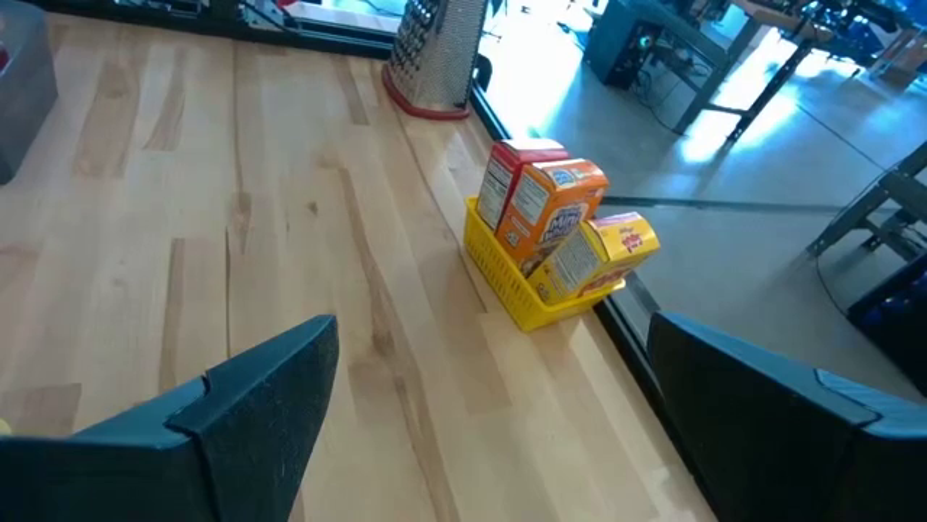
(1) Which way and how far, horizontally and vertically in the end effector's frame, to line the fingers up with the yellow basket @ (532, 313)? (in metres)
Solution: Right: 0.056 m; down: 0.148 m
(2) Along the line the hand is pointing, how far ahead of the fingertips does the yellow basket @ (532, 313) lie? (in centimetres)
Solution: 29.6 cm
